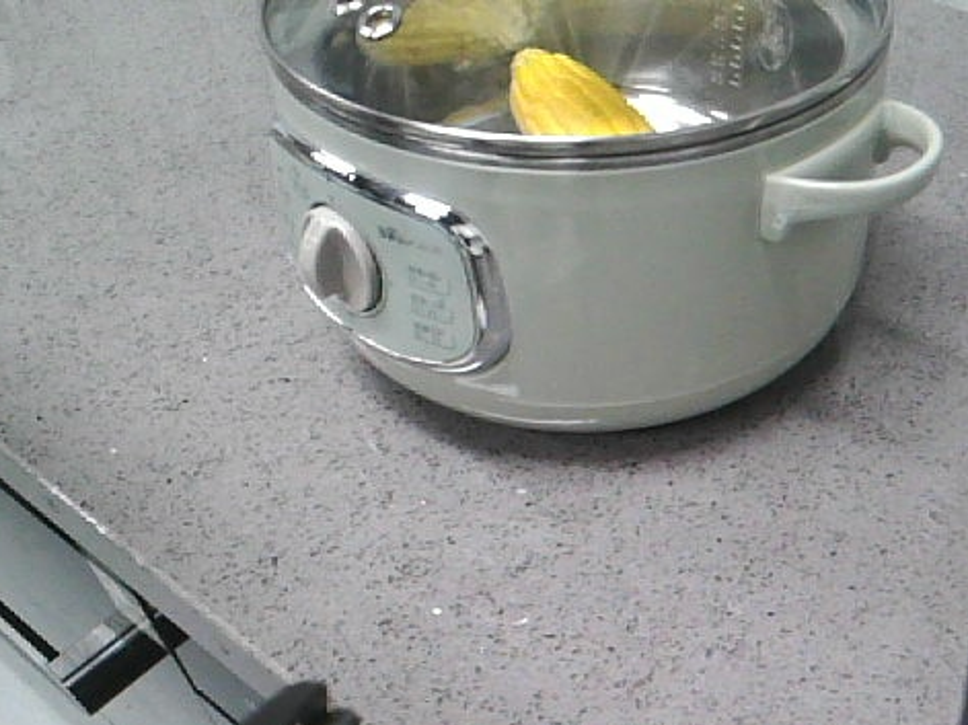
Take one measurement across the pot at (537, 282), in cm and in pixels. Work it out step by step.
True size ≈ 21.6 cm
Edge pixels: (284, 215), (870, 215)
Size in pixels = 870 − 284 = 586 px
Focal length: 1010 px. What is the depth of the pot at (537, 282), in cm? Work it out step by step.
Distance = focal length × true size / size in pixels = 1010 × 21.6 / 586 = 37.2 cm
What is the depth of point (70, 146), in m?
0.580
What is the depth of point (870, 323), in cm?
47.3
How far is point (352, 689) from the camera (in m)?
0.340
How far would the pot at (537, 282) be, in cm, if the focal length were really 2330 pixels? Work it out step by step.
Distance = focal length × true size / size in pixels = 2330 × 21.6 / 586 = 85.9 cm
